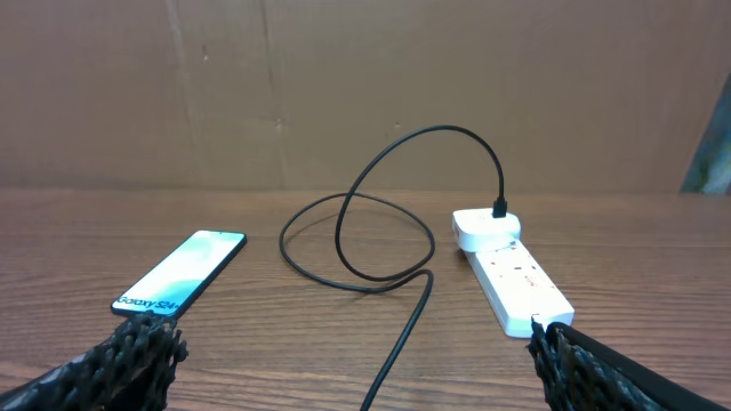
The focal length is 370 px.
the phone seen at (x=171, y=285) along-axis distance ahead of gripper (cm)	25.0
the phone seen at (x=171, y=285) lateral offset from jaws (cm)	20.6 to the left
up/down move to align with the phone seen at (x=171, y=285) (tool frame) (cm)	17.3 down
